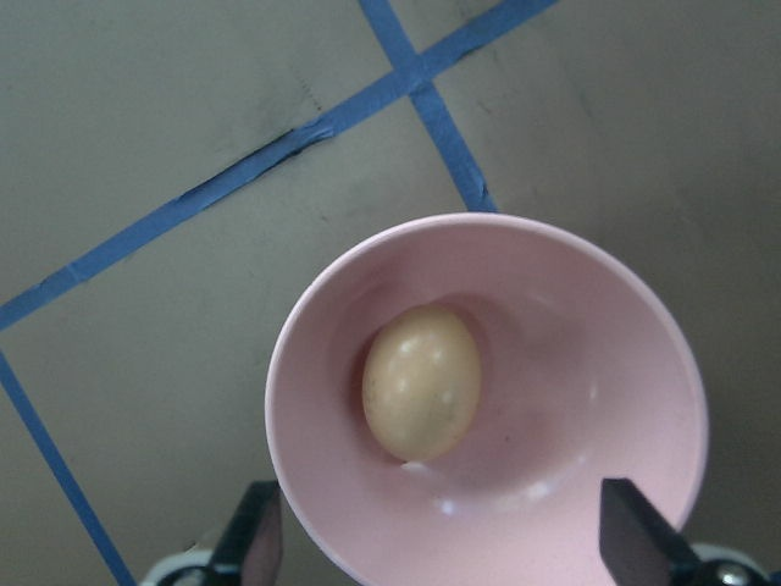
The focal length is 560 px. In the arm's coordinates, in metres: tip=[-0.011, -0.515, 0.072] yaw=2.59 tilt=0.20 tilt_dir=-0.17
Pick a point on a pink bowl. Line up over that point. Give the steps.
Pink bowl: pixel (592, 387)
Going straight down, the gripper lands at: (449, 440)
Error right in the picture: about 0.050 m
Error up in the picture: about 0.016 m
Picture right, in the arm's axes = (cos(yaw), sin(yaw)) = (cos(2.59), sin(2.59)) = (-0.852, 0.524)
Picture up, in the arm's axes = (-sin(yaw), cos(yaw)) = (-0.524, -0.852)
Move = error right * picture right + error up * picture up = 0.050 * (-0.852, 0.524) + 0.016 * (-0.524, -0.852) = (-0.051, 0.013) m
New position = tip + move = (-0.011, -0.515) + (-0.051, 0.013) = (-0.062, -0.502) m
Length of the move = sqrt((-0.051)^2 + 0.013^2) = 0.053 m
Lined up before moving (within 0.02 m)? 0.053 >= 0.02, so no
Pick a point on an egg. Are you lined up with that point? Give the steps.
Egg: pixel (421, 371)
Going straight down, the gripper lands at: (449, 440)
Error right in the picture: about -0.010 m
Error up in the picture: about 0.024 m
Picture right, in the arm's axes = (cos(yaw), sin(yaw)) = (cos(2.59), sin(2.59)) = (-0.852, 0.524)
Picture up, in the arm's axes = (-sin(yaw), cos(yaw)) = (-0.524, -0.852)
Move = error right * picture right + error up * picture up = -0.010 * (-0.852, 0.524) + 0.024 * (-0.524, -0.852) = (-0.004, -0.026) m
New position = tip + move = (-0.011, -0.515) + (-0.004, -0.026) = (-0.015, -0.541) m
Length of the move = sqrt((-0.004)^2 + (-0.026)^2) = 0.026 m
Lined up (within 0.02 m)? 0.026 >= 0.02, so no
